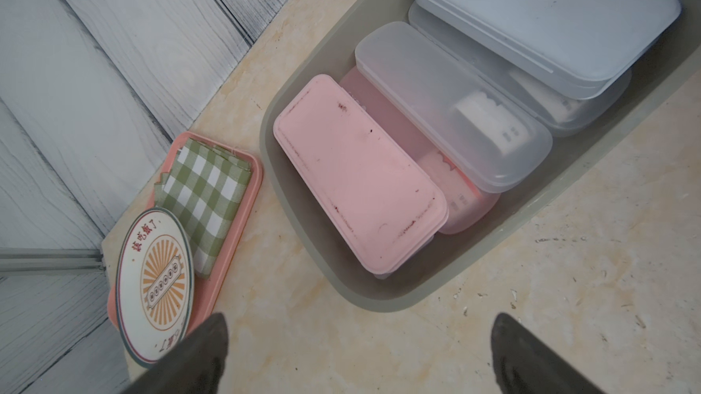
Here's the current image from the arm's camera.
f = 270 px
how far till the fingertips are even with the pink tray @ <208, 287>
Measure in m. 0.183 metres in the pointing direction.
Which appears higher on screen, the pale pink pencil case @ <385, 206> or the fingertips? In the frame, the pale pink pencil case @ <385, 206> appears higher than the fingertips.
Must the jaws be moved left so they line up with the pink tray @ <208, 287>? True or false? true
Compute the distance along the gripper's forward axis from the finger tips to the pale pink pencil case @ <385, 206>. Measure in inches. 5.1 inches or so.
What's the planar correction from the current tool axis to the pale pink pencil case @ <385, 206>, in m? You'd move 0.031 metres to the right and 0.045 metres down.
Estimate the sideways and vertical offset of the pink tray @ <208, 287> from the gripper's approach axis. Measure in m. Aligning the claw with the pink tray @ <208, 287> in gripper coordinates takes 0.186 metres to the left and 0.202 metres down.
